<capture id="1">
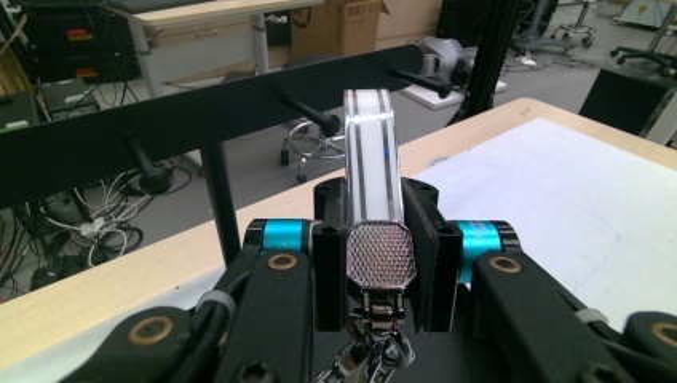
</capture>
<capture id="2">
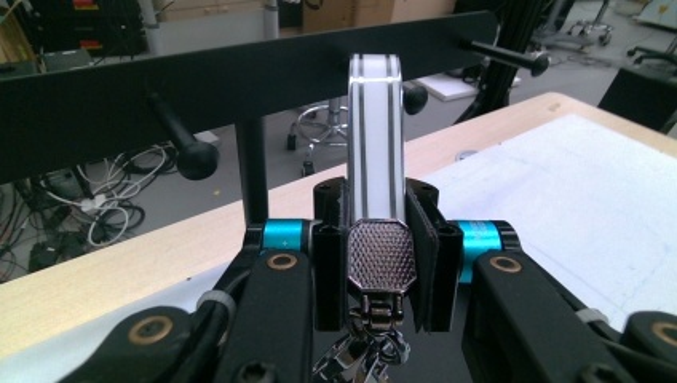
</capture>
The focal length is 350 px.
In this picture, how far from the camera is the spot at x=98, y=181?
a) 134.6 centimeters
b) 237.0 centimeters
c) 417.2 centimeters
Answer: a
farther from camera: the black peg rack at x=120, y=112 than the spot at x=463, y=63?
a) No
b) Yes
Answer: a
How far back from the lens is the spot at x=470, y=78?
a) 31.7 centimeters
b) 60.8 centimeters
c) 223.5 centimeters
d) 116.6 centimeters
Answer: c
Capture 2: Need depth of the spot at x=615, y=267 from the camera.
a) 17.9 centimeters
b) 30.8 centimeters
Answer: b
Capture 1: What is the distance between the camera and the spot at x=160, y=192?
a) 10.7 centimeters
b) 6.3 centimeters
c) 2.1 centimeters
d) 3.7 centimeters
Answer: a
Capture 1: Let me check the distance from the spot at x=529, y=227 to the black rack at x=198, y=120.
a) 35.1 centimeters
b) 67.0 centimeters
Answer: a
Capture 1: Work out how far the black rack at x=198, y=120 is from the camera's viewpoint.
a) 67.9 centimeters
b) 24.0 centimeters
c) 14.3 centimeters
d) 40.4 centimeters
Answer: c
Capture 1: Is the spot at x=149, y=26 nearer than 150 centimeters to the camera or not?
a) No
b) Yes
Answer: b
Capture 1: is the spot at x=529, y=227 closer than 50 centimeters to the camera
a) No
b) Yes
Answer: b
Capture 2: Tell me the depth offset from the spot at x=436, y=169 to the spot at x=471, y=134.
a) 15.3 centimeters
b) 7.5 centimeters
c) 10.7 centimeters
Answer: b
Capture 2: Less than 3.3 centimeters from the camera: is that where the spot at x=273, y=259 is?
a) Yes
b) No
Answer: b
